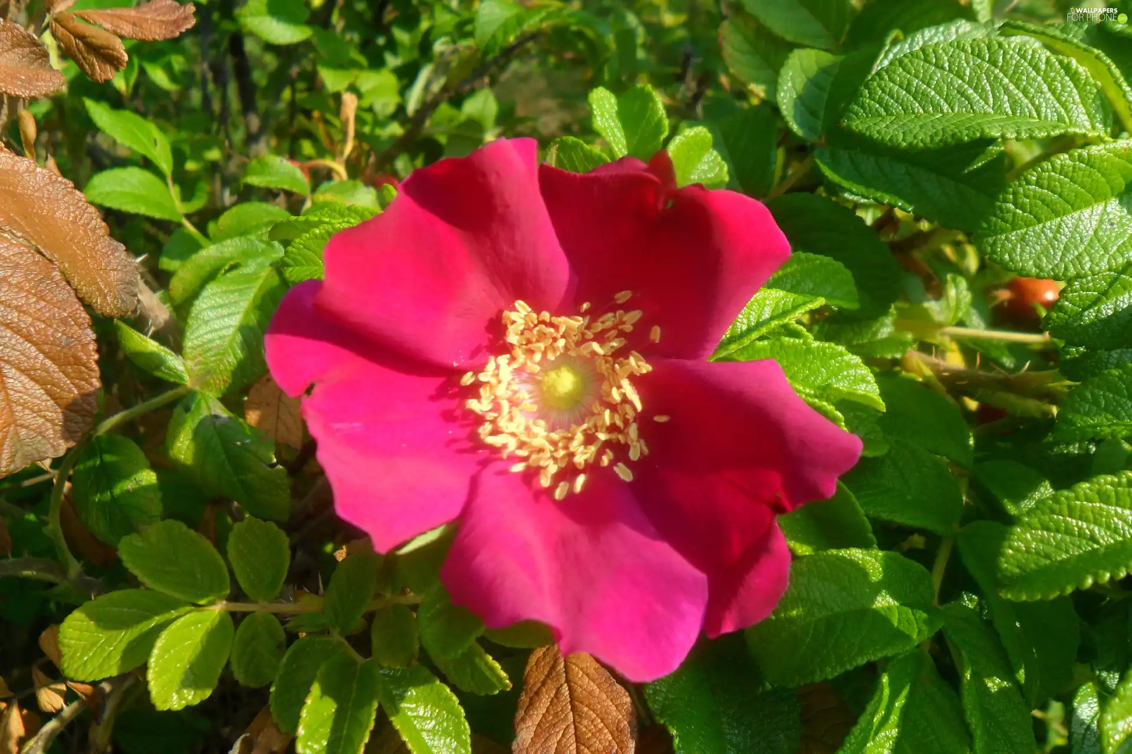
Input: how far between the withered leaf at pixel (89, 46) and the yellow pistil disc at pixel (562, 395)
A. 8.4 cm B. 14.2 cm C. 5.0 cm D. 23.9 cm
Output: A.
Input: distance from camera to the withered leaf at pixel (89, 46)?
A. 16.6 cm B. 8.0 cm
Output: A.
Input: I want to know how far the green leaf at pixel (978, 95) is from the camera.
A. 8.4 cm B. 16.7 cm
Output: B.
Input: Find the distance between the yellow pistil disc and the camera.
A. 17.9 cm B. 64.5 cm C. 122.4 cm D. 34.0 cm
Output: A.
Input: Compare the point at (452, 282) with the point at (288, 426): which one is closer to the camera?
A. the point at (288, 426) B. the point at (452, 282)
Output: B.
Input: how far is it the green leaf at pixel (978, 95) to the magenta petal at pixel (733, 474)
A. 6.7 cm B. 11.3 cm C. 19.0 cm
Output: A.
Input: Camera distance of the magenta petal at pixel (733, 474)?
A. 25.7 cm B. 15.2 cm
Output: B.
Input: please estimate depth for the point at (464, 206)
A. 7.5 cm B. 14.9 cm
Output: B.
